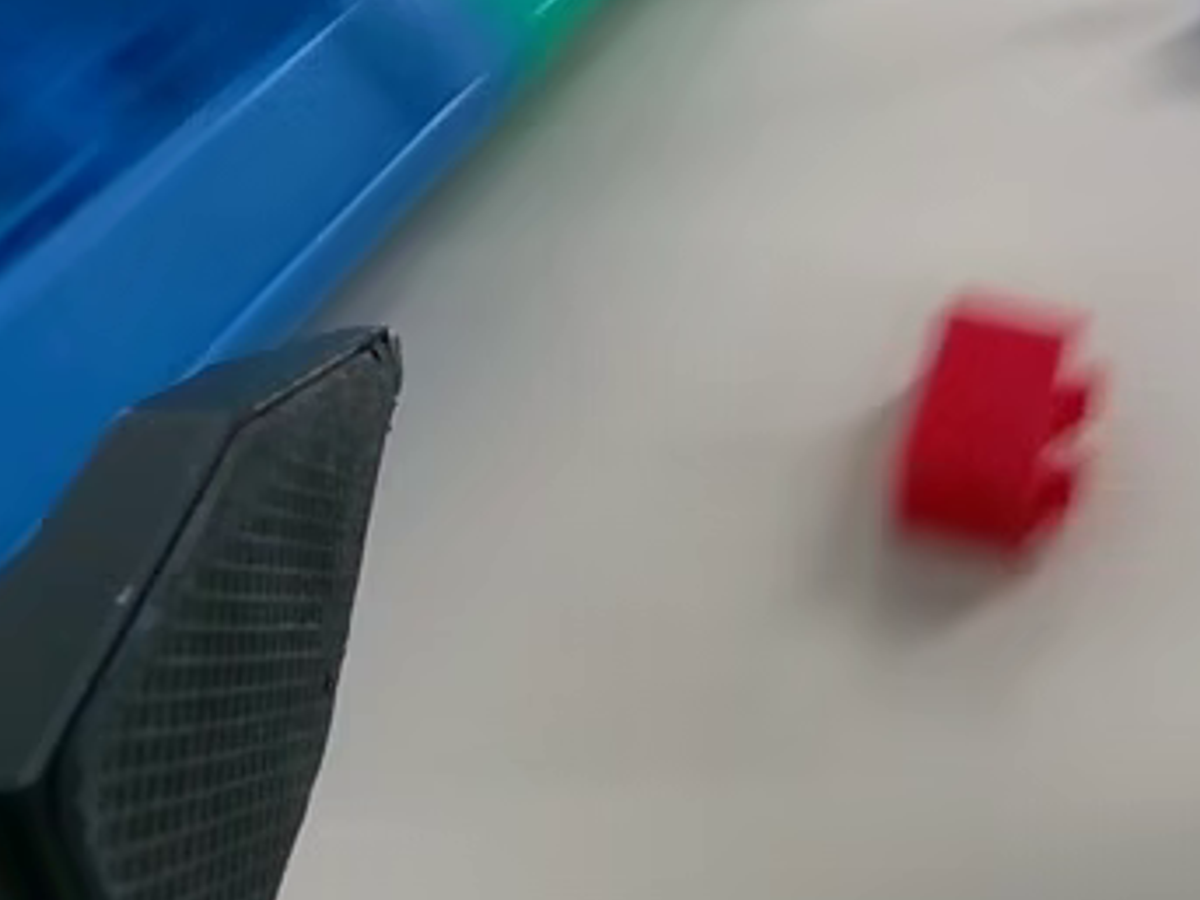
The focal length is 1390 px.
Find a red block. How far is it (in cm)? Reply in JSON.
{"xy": [991, 471], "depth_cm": 18.3}
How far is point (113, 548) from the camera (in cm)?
6.6
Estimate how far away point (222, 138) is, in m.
0.18
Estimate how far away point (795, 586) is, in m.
0.19
